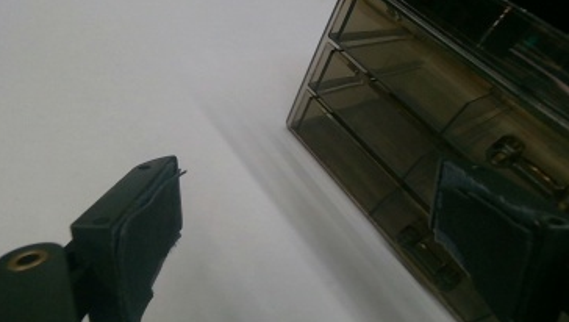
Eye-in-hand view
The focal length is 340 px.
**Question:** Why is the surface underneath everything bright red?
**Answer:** The surface isn't red; it looks white or pale grey.

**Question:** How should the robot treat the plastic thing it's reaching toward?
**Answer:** Grip gently to avoid cracking it

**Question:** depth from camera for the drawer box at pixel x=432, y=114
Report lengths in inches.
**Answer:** about 6.0 in

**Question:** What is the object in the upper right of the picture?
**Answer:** A see-through plastic drawer box

